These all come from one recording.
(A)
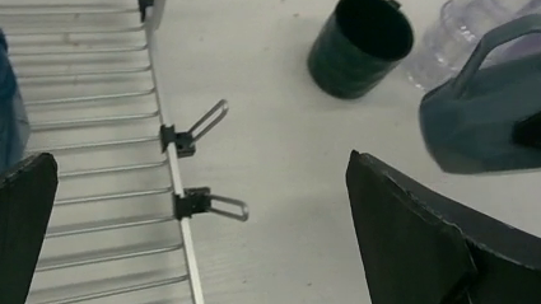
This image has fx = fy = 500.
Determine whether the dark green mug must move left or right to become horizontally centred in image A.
left
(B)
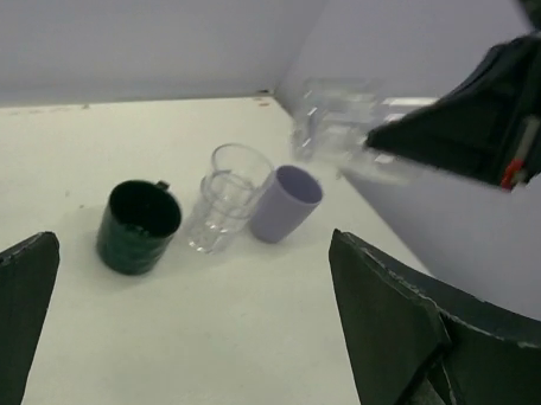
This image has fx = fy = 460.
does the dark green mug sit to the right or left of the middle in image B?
left
